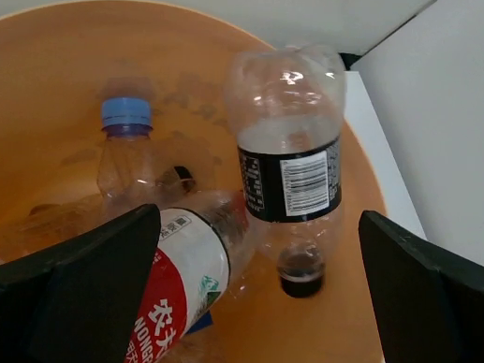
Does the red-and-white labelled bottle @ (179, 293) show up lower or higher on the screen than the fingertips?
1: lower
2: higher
1
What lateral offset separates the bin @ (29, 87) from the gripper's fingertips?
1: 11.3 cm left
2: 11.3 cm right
1
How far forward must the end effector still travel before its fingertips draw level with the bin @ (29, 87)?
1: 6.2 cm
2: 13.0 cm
1
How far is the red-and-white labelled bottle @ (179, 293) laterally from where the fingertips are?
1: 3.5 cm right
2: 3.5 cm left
2
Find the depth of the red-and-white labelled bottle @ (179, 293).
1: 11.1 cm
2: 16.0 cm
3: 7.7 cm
2
